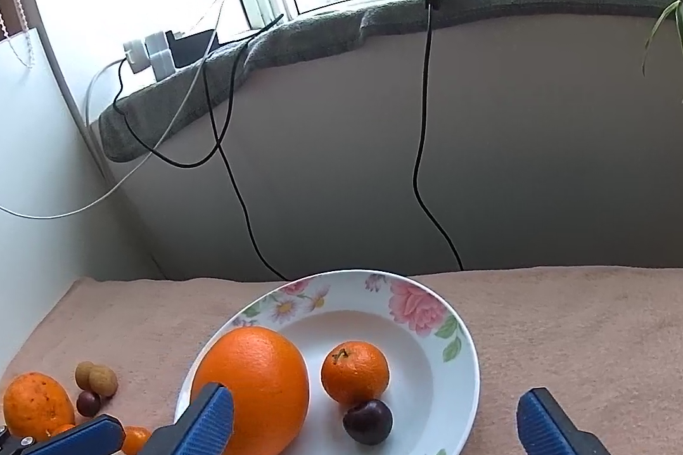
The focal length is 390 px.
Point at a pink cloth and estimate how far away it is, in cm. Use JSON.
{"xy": [656, 359], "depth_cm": 18.4}
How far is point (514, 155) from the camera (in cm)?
34.6
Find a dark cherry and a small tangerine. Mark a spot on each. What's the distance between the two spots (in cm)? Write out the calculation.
Dark cherry: pixel (367, 421), depth ≈ 18.7 cm
Small tangerine: pixel (356, 373), depth ≈ 19.9 cm
Difference across the image ≈ 2.3 cm
Depth difference = 19.9 - 18.7 = 1.2 cm
Distance = √(difference across the image² + depth difference²) = √(2.3² + 1.2²) = 2.6 cm
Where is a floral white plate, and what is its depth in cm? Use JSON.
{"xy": [453, 384], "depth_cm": 18.8}
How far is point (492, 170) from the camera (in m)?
0.362
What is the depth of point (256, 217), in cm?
46.8
